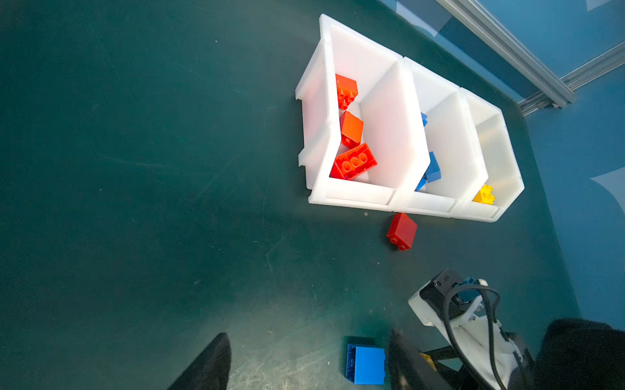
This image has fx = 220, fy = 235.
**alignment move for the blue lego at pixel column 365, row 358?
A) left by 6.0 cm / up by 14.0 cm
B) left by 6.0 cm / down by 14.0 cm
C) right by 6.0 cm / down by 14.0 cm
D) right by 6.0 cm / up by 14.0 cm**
C

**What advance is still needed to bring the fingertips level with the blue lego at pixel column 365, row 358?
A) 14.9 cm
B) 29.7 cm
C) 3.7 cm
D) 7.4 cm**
D

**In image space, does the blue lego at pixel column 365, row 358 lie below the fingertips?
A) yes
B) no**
A

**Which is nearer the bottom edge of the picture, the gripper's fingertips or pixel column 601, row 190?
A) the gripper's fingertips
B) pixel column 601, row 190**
A

